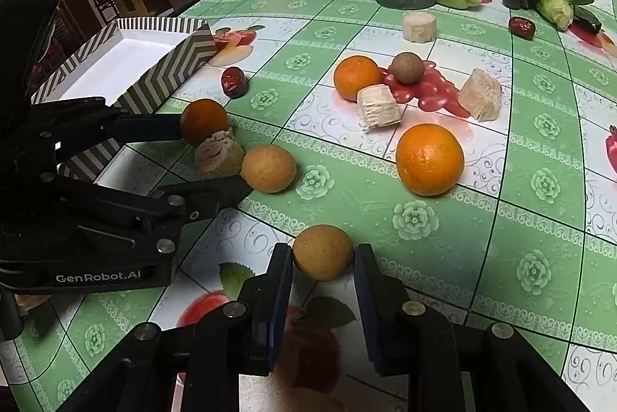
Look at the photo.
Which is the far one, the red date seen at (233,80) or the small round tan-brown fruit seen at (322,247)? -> The red date is the farther one.
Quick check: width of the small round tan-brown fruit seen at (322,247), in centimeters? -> Maybe 2 cm.
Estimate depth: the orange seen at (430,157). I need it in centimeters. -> It's about 13 cm away.
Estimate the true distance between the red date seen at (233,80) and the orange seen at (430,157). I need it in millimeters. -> It's about 155 mm.
